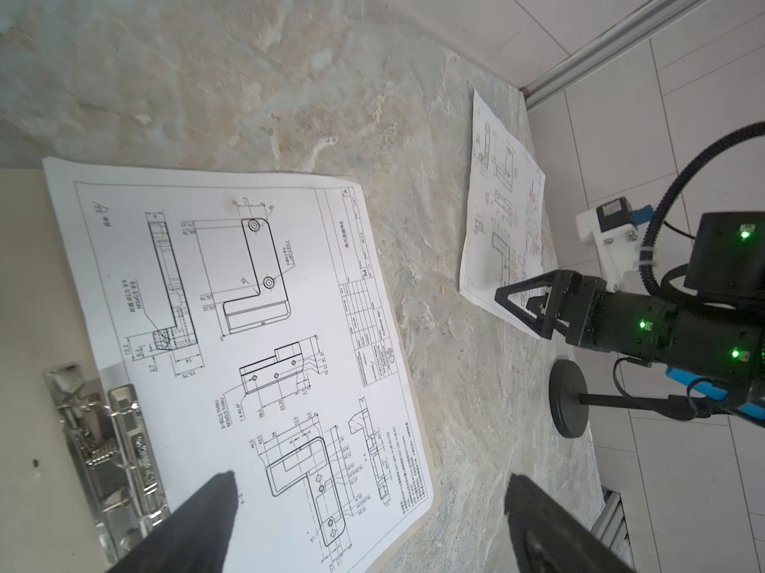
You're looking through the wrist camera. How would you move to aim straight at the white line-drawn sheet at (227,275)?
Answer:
96 mm left, 7 mm up
